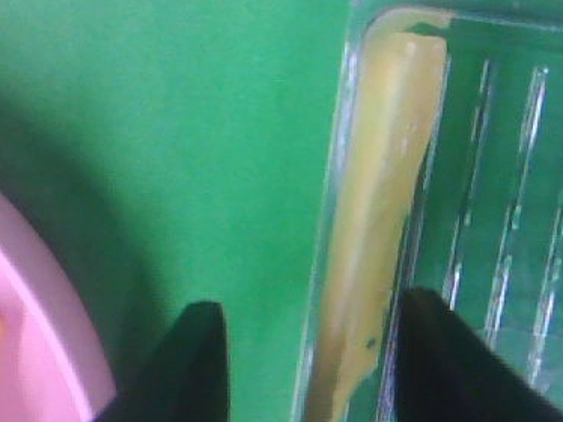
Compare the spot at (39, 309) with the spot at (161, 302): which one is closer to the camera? spot at (39, 309)
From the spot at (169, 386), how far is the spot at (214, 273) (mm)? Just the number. 106
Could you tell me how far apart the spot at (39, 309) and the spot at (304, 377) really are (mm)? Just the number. 70
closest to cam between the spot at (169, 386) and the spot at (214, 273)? spot at (169, 386)
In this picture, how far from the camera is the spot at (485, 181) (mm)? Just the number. 180
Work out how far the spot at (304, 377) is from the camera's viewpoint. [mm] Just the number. 199
